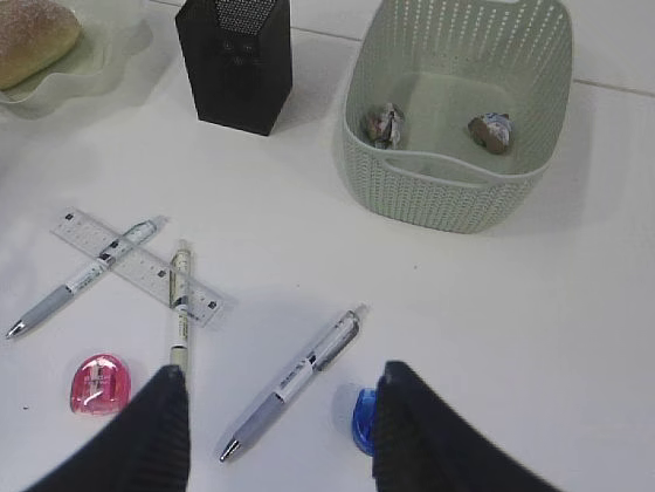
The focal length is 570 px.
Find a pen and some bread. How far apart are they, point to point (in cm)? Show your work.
Pen: at (333, 342), depth ≈ 41.4 cm
Bread: at (19, 35), depth ≈ 54.4 cm
Gap across the image ≈ 39.2 cm
Depth gap = 54.4 - 41.4 = 13.0 cm
Total distance = sqrt(gap across the image^2 + depth gap^2) = sqrt(39.2^2 + 13.0^2) = 41.3 cm
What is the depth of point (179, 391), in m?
0.10
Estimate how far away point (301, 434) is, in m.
0.39
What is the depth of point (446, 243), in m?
0.46
